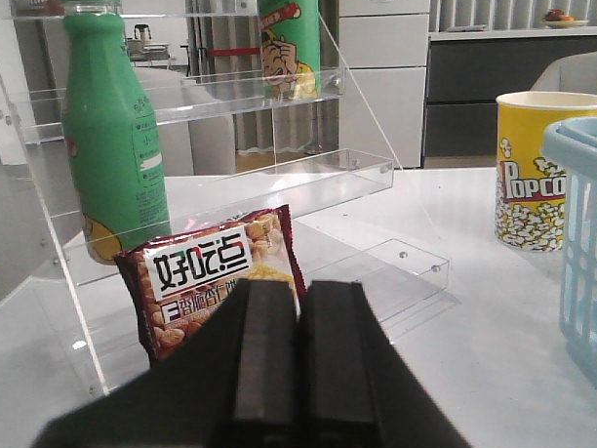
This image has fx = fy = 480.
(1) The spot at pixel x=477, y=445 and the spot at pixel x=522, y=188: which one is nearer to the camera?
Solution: the spot at pixel x=477, y=445
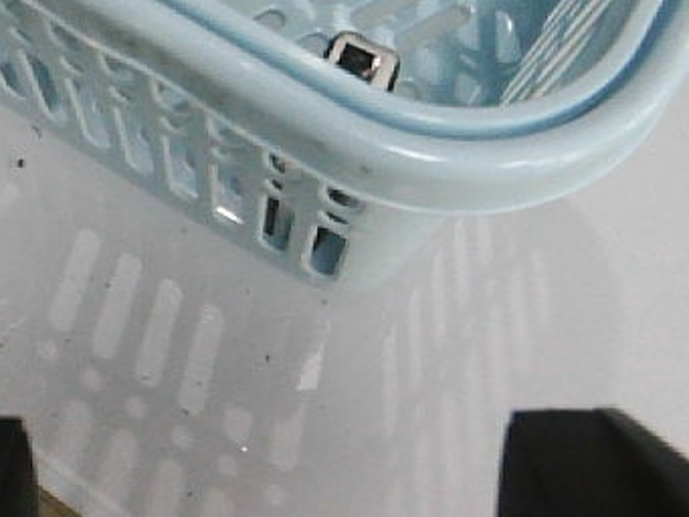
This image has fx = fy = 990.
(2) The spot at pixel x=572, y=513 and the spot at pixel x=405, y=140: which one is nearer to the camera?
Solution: the spot at pixel x=572, y=513
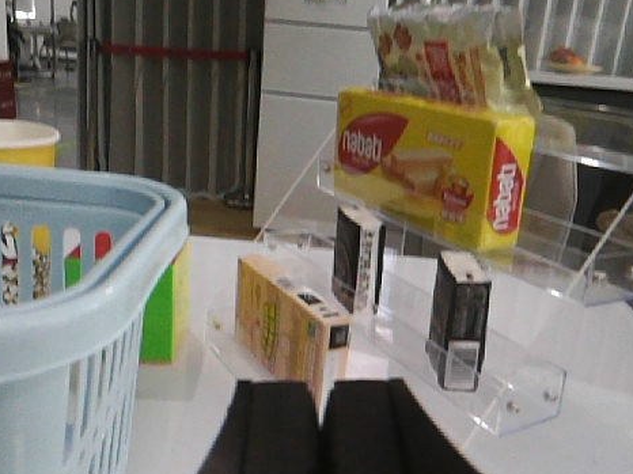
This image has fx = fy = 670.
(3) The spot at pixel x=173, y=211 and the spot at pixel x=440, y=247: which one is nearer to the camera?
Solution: the spot at pixel x=173, y=211
